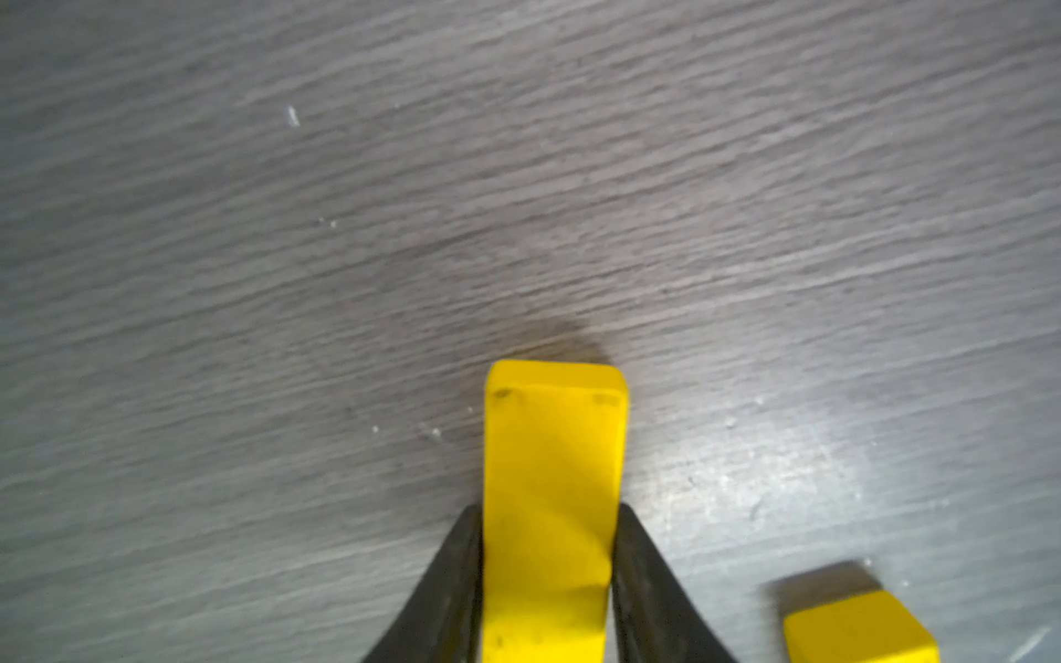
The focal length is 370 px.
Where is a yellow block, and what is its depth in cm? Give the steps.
Position in the image: (539, 417)
Edges: (483, 511), (616, 513)
Span in pixels = sqrt((616 - 483)**2 + (513 - 511)**2) = 133 px
Real span ~ 2.8 cm
Depth = focal length * real span / span in pixels = 370 * 2.8 / 133 = 7.8 cm
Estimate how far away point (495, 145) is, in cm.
8.0
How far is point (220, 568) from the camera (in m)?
0.099
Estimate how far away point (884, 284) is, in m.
0.085
